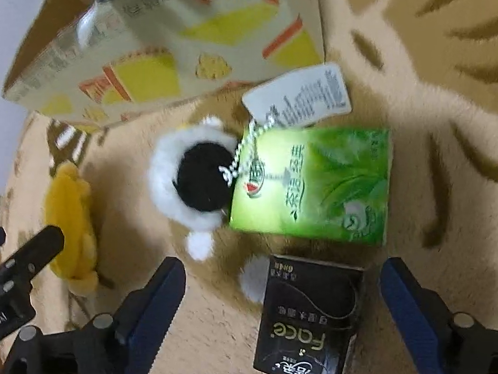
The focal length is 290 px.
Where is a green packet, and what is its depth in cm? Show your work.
Position in the image: (309, 183)
Endpoints: (240, 174), (388, 187)
Span in pixels = sqrt((388 - 240)^2 + (187 - 174)^2) = 149 px
Actual span: about 6.9 cm
Depth = focal length * actual span / span in pixels = 290 * 6.9 / 149 = 13.4 cm
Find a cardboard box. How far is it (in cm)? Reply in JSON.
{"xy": [230, 14], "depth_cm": 12.1}
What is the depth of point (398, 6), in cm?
16.2
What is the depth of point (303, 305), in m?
0.13
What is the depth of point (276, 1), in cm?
11.4
